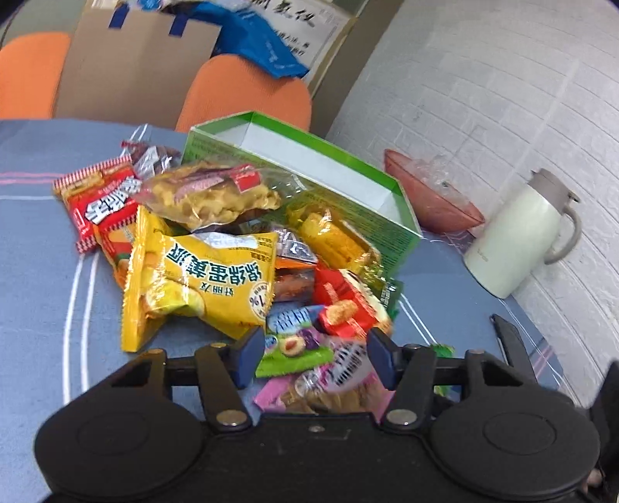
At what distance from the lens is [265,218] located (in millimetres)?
226

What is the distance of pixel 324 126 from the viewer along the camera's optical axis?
1.093 m

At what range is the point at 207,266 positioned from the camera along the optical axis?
0.475 feet

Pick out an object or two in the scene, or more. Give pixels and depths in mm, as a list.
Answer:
- pink packet (329,386): 148 mm
- white thermos jug (522,240): 408 mm
- open green box (309,162): 450 mm
- small plum-candy packet (294,348): 160 mm
- big yellow packet (201,278): 140 mm
- pink bowl (433,197): 446 mm

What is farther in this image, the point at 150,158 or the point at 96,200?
the point at 150,158

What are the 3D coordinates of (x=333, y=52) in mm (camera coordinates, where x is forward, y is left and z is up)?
(869, -60, 801)

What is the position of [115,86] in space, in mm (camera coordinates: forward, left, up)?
(482, 509, 451)

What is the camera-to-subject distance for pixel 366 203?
0.476 m

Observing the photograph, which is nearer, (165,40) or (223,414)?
(223,414)

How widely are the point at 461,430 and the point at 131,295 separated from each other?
159mm

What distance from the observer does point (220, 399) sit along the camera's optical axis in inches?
2.57

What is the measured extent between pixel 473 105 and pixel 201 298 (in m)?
0.776

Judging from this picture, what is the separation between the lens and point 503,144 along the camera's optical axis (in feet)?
1.738

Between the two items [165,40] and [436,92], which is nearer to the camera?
[165,40]

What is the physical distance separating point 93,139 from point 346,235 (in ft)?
1.168

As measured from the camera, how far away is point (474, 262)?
48.2cm

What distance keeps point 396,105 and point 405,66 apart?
0.156 metres

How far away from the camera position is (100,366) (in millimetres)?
119
